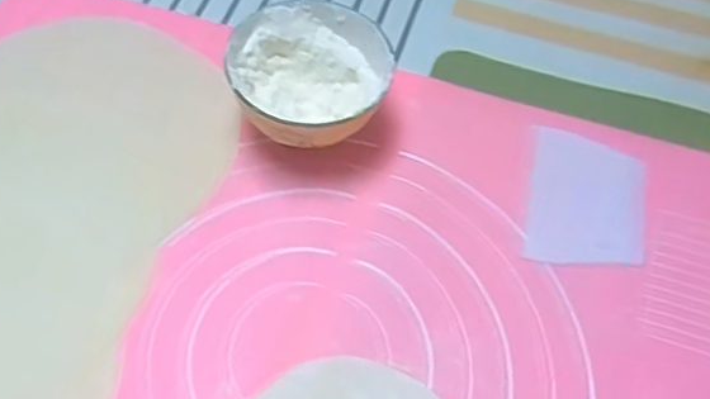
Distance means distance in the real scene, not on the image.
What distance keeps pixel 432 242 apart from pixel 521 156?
101mm

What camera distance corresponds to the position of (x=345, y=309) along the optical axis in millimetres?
473

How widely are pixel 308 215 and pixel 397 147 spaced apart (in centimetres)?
8.9

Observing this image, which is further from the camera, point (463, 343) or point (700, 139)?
point (700, 139)

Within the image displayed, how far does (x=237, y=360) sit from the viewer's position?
0.447 meters

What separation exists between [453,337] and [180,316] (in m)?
0.177

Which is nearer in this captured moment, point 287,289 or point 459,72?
point 287,289

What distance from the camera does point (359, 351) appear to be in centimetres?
45.6

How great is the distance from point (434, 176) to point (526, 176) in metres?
0.067

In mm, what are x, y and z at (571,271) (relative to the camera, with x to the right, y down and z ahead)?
(144, 49, 498)

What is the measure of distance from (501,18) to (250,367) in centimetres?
39.1

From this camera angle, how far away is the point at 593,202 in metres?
0.524

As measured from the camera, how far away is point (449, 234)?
51.3 centimetres

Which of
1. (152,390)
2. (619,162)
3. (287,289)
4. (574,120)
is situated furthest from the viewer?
(574,120)

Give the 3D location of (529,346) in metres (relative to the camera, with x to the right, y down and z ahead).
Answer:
(0.111, 0.094, 0.471)

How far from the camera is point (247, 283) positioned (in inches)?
18.85

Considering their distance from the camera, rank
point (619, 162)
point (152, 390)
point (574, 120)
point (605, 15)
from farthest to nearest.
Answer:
1. point (605, 15)
2. point (574, 120)
3. point (619, 162)
4. point (152, 390)

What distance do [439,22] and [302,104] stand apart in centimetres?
16.6

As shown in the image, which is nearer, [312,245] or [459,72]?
[312,245]

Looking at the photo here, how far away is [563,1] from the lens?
68.7cm

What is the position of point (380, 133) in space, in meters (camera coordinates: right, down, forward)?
(0.019, -0.049, 0.550)

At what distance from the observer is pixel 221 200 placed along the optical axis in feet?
1.677

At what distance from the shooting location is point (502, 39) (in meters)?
0.637
